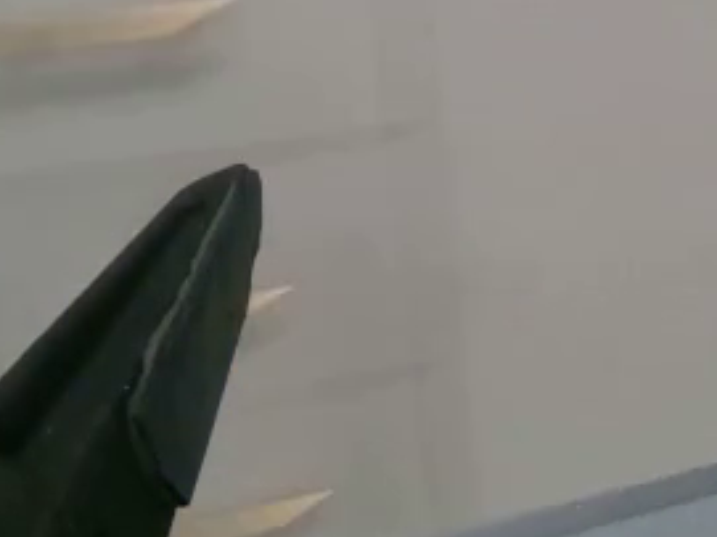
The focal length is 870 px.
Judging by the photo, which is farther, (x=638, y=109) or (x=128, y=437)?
(x=638, y=109)

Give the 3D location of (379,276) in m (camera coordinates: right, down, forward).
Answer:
(0.022, 0.006, 0.778)

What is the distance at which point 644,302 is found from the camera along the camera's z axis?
84.9cm

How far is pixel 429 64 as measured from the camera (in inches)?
27.00

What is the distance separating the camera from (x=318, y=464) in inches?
34.81

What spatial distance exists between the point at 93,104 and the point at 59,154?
46 millimetres

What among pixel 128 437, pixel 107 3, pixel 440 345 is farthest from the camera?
pixel 440 345

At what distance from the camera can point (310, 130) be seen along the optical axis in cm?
69.7

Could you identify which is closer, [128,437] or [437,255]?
[128,437]

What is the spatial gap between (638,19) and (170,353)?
2.225 ft

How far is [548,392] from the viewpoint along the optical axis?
2.927 ft

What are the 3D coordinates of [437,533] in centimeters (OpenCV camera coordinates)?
(9.2, 29.5, 98.5)

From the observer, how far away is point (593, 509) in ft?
3.327

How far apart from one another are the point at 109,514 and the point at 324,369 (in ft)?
2.424

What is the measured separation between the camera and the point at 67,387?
0.090 metres

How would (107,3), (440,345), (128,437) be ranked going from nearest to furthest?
(128,437) → (107,3) → (440,345)

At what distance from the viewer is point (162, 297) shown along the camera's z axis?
0.100m

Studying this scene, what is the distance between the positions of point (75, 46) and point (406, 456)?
1.633ft

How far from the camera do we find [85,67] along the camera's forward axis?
64.6 centimetres

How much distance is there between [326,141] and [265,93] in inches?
2.42

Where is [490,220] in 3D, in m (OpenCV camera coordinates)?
(0.120, -0.043, 0.769)

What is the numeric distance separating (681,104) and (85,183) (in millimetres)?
496

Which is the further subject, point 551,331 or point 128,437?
point 551,331
